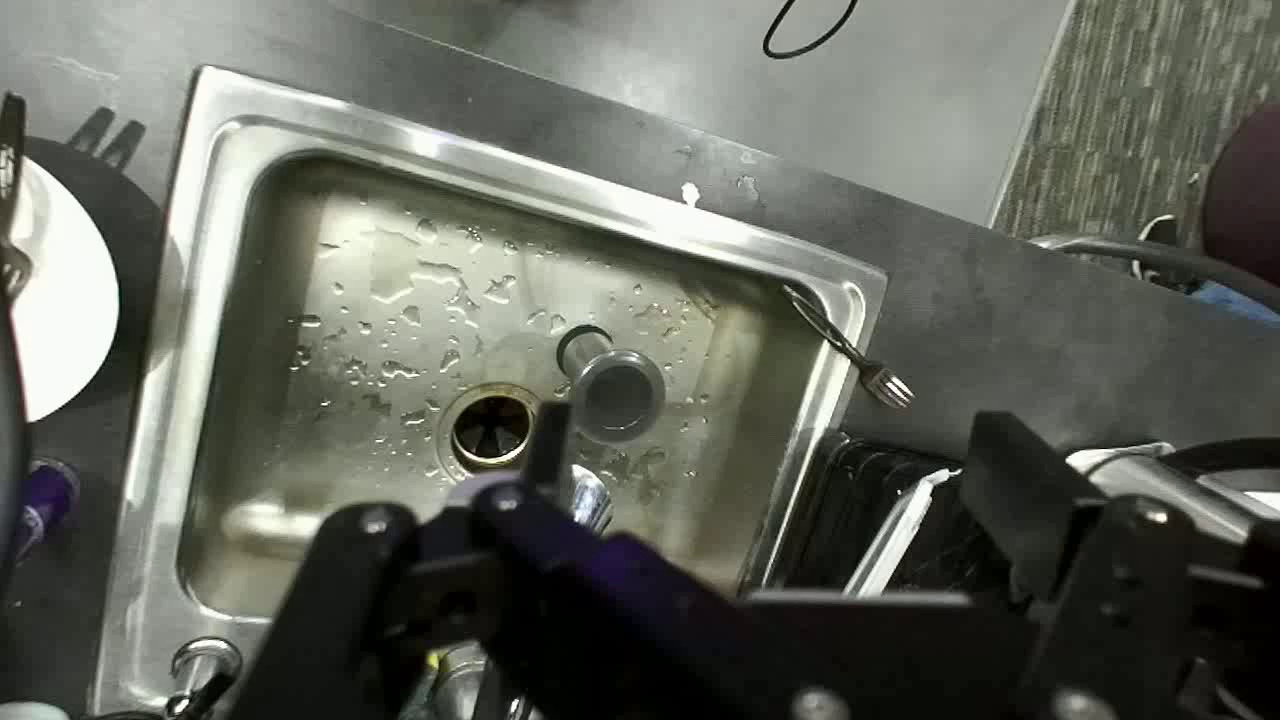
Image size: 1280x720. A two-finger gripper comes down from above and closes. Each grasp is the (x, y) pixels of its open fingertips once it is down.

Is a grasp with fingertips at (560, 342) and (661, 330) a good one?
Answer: No

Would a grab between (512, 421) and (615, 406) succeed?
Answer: No

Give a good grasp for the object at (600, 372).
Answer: [[572, 425], [652, 354]]

